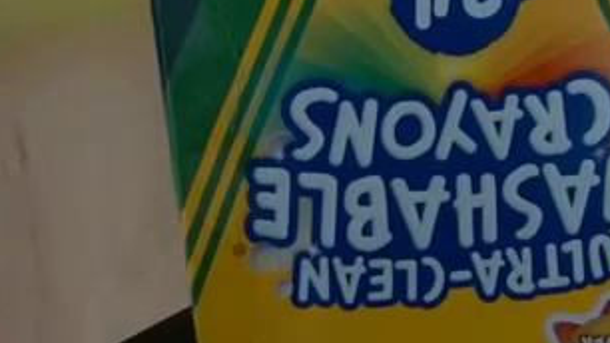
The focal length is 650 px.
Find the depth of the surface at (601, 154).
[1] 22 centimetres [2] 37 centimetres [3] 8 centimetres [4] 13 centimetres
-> [3]
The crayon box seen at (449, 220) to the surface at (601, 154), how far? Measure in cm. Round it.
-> 2 centimetres.
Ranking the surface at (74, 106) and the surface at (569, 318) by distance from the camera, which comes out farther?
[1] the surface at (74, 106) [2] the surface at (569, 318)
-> [1]
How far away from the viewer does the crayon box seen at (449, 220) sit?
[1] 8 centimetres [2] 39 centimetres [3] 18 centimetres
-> [1]
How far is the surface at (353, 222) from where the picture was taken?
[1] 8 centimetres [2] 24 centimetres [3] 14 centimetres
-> [1]
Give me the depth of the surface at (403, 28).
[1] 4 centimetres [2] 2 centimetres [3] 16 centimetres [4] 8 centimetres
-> [4]
